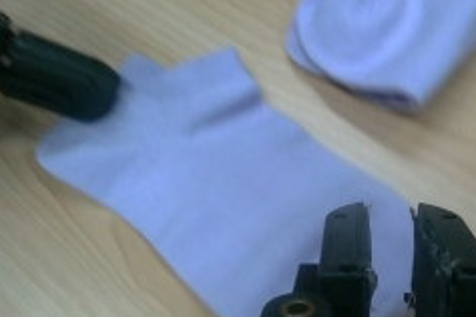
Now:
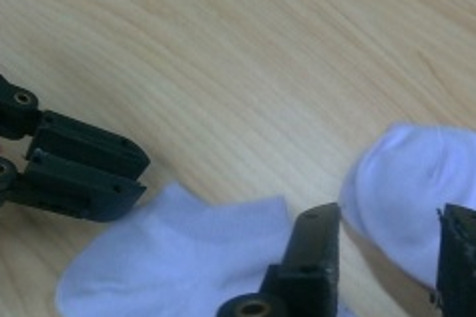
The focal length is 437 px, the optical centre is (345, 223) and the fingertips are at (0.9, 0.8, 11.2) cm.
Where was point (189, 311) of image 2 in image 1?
[163, 159]
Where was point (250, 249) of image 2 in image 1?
[212, 97]
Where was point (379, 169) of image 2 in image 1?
[316, 7]
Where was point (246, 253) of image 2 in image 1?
[209, 101]
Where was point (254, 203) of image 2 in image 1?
[207, 59]
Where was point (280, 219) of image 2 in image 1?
[234, 67]
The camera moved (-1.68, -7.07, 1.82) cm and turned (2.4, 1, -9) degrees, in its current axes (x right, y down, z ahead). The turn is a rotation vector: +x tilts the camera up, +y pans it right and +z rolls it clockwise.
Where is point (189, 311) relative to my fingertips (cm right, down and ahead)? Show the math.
Match in image 1: (163, 159)
Lens distortion: small
Without the rotation = (163, 159) rotated by (-2.4, -1, 9) degrees = (166, 149)
Disparity in y = 149 - 311 = -162 px
Pixels from centre = 149 - 223 = -74 px
Depth = (focal length · move down - pixels from centre · move ahead) / disparity = (437 · (-7.07) - (-74) · 1.82) / (-162) = (-3089.59 - (-134.68)) / (-162) = -2954.91 / (-162) = 18.2 cm
Right of the camera = (x - centre x) · depth / focal length = (189 - 345) · 18.2 / 437 = -6.5 cm
Down from the camera = (y - centre y) · depth / focal length = (311 - 223) · 18.2 / 437 = 3.7 cm
From the fingertips = (right, down, depth) - fingertips = (-6.5, 3.7, 18.2) - (0.9, 0.8, 11.2) = (-7.4, 2.9, 7.0) cm
Between the fingers? no
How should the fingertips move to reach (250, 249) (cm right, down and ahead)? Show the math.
Match in image 1: (212, 97)
Lens distortion: small
Without the rotation = (212, 97) rotated by (-2.4, -1, 9) degrees = (225, 96)
Disparity in y = 96 - 249 = -153 px
Pixels from centre = 96 - 223 = -127 px
Depth = (focal length · move down - pixels from centre · move ahead) / disparity = (437 · (-7.07) - (-127) · 1.82) / (-153) = (-3089.59 - (-231.14)) / (-153) = -2858.45 / (-153) = 18.7 cm
Right of the camera = (x - centre x) · depth / focal length = (250 - 345) · 18.7 / 437 = -4.1 cm
Down from the camera = (y - centre y) · depth / focal length = (249 - 223) · 18.7 / 437 = 1.1 cm
From the fingertips = (right, down, depth) - fingertips = (-4.1, 1.1, 18.7) - (0.9, 0.8, 11.2) = (-5.0, 0.3, 7.5) cm
Between the fingers? no
